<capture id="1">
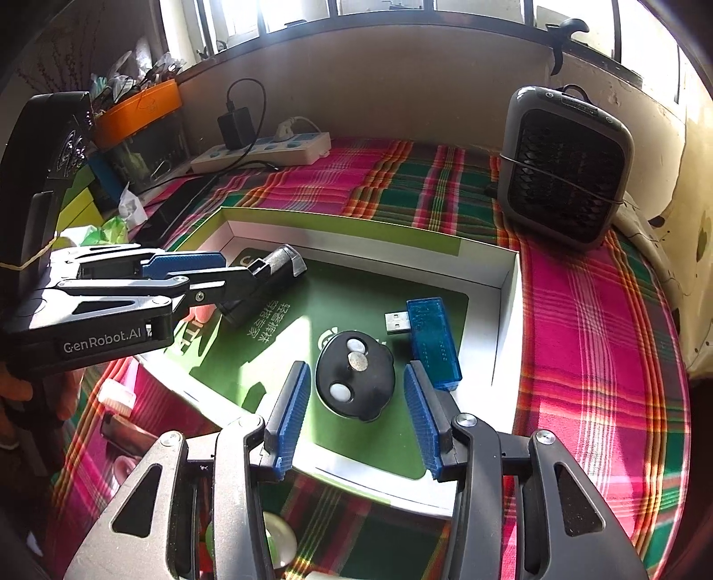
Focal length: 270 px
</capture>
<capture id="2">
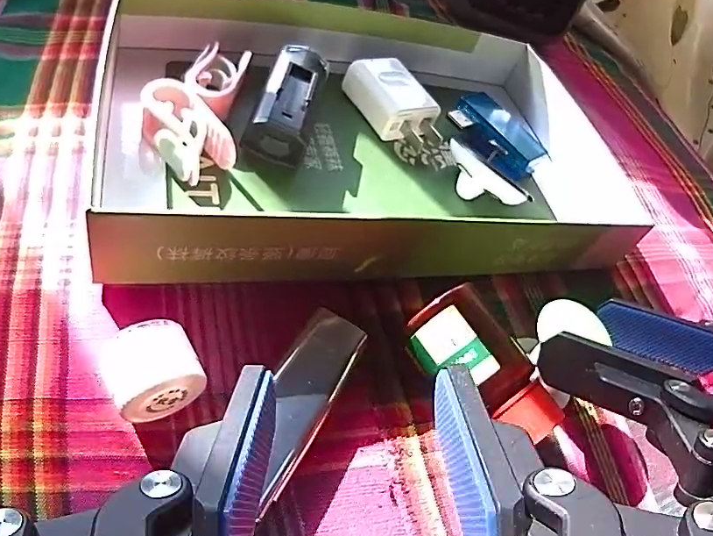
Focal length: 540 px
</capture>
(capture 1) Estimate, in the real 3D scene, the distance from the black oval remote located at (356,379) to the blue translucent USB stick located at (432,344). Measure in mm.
43mm.
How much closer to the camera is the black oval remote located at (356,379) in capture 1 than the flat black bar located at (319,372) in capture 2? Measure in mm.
37mm.
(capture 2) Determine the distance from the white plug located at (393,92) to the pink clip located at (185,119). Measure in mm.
99mm.
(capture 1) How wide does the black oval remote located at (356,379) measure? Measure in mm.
40mm.
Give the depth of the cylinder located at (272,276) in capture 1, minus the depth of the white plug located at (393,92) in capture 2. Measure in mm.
-76mm.
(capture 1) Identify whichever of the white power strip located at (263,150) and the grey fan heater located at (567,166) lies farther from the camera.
The white power strip.
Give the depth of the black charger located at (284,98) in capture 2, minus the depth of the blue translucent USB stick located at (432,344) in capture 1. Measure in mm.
85mm.
